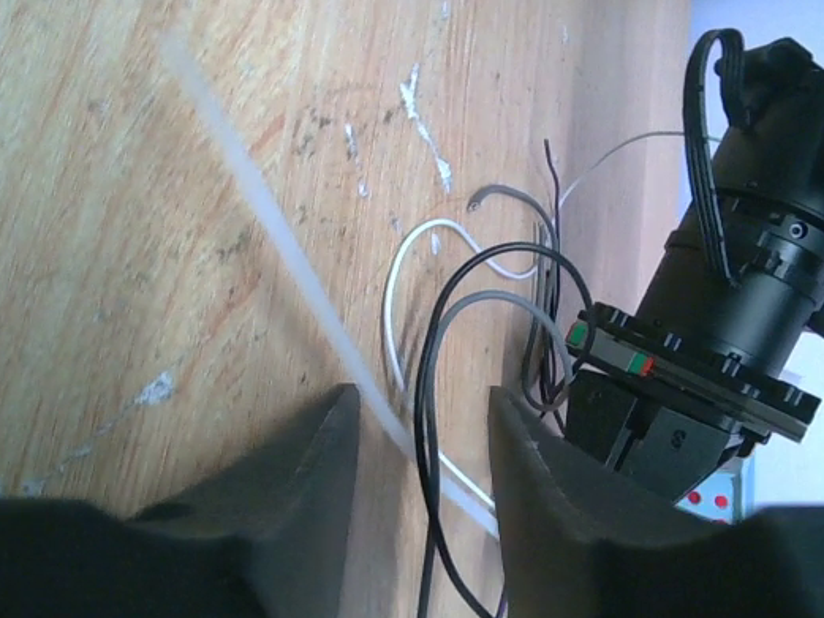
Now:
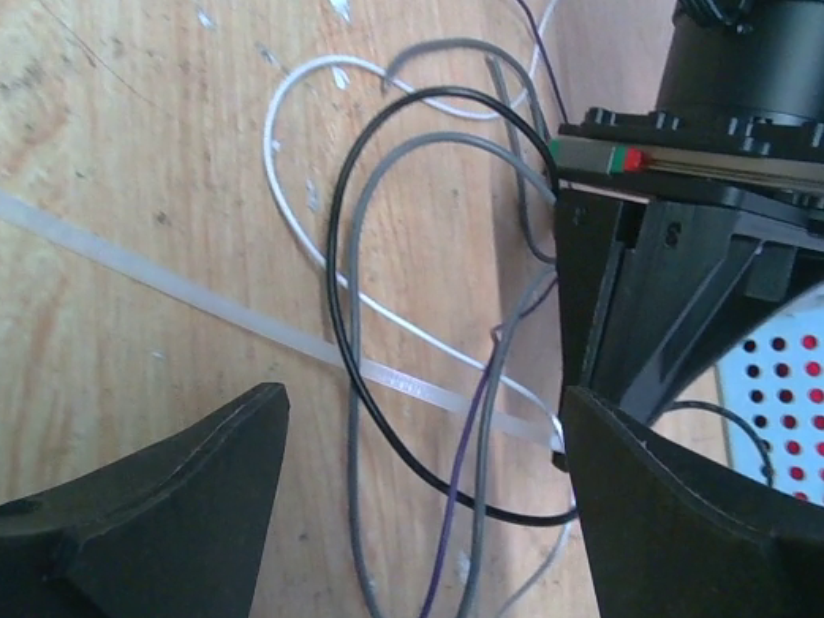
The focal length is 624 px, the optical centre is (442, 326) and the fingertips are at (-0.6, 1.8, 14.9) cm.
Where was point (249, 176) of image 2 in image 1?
[365, 339]
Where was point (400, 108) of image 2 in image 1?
[468, 270]
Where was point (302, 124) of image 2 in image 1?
[406, 288]
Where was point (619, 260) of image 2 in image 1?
[625, 444]
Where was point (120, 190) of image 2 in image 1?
[281, 352]
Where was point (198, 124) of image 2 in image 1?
[342, 287]
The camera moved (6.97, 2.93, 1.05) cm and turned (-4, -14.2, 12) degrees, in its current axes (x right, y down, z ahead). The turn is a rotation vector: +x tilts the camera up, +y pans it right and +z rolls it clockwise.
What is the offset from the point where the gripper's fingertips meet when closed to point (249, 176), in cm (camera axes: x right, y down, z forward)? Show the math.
In image 1: (365, 339)
Lens distortion: small
Without the rotation = (365, 339) rotated by (4, 14.2, -12) degrees = (519, 295)
Parallax in x = 519 - 249 = 270 px
Pixels from centre = 519 - 442 = 77 px
Depth = (focal length * move right - pixels from centre * move ahead) / parallax = (624 * 6.97 - 77 * 1.05) / 270 = (4349.28 - 80.85) / 270 = 4268.43 / 270 = 15.8 cm
Right of the camera = (x - centre x) * depth / focal length = (249 - 442) * 15.8 / 624 = -4.9 cm
Down from the camera = (y - centre y) * depth / focal length = (176 - 326) * 15.8 / 624 = -3.8 cm
Offset = (right, down, depth) - fingertips = (-4.9, -3.8, 15.8) - (-0.6, 1.8, 14.9) = (-4.3, -5.6, 0.9) cm
If I closed now, would that point be between the fingertips? no
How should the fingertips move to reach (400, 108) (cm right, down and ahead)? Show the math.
In image 1: (468, 270)
Lens distortion: small
Without the rotation = (468, 270) rotated by (4, 14.2, -12) degrees = (610, 202)
Parallax in x = 610 - 400 = 210 px
Pixels from centre = 610 - 442 = 168 px
Depth = (focal length * move right - pixels from centre * move ahead) / parallax = (624 * 6.97 - 168 * 1.05) / 210 = (4349.28 - 176.4) / 210 = 4172.88 / 210 = 19.9 cm
Right of the camera = (x - centre x) * depth / focal length = (400 - 442) * 19.9 / 624 = -1.3 cm
Down from the camera = (y - centre y) * depth / focal length = (108 - 326) * 19.9 / 624 = -7.0 cm
Offset = (right, down, depth) - fingertips = (-1.3, -7.0, 19.9) - (-0.6, 1.8, 14.9) = (-0.7, -8.8, 5.0) cm
If I closed now, would that point be between the fingertips? no
